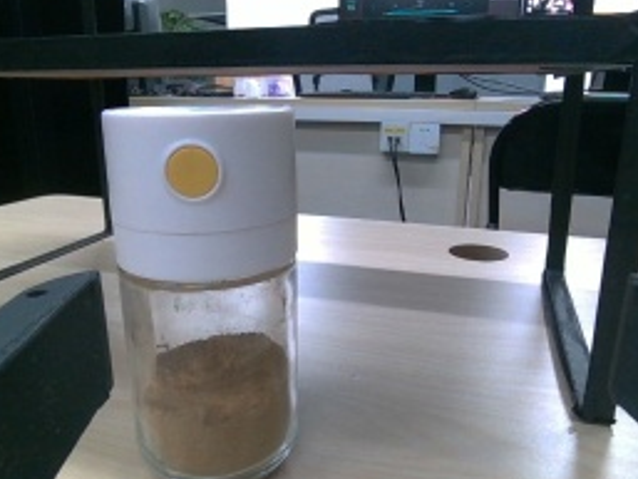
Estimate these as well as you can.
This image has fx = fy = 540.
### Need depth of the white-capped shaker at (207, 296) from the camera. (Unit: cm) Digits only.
19.8

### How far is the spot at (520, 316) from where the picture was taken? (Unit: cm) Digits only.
41.9

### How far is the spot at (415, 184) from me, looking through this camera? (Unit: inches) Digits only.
67.4

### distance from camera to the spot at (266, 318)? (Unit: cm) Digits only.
21.2

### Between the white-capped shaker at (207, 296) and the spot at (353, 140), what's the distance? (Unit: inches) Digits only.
61.7

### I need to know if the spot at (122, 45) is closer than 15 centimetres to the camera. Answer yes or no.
no

